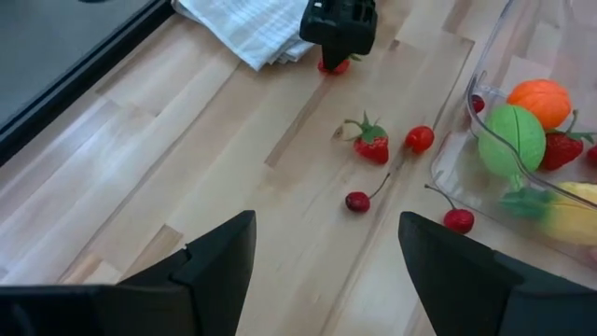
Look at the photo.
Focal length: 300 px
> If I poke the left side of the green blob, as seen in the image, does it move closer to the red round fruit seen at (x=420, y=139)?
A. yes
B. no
B
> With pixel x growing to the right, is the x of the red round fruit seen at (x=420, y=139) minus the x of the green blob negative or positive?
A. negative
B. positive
A
